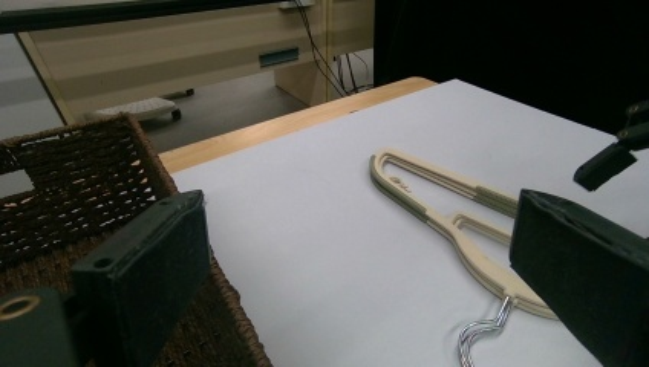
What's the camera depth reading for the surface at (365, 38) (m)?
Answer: 1.838 m
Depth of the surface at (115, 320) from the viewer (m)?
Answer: 0.058 m
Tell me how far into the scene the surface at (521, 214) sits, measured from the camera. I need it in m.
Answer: 0.087 m
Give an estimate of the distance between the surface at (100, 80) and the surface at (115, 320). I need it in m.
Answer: 1.430 m
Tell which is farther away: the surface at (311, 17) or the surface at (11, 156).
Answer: the surface at (311, 17)
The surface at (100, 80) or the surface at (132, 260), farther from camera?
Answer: the surface at (100, 80)
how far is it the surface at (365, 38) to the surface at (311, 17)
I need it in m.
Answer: 0.391 m
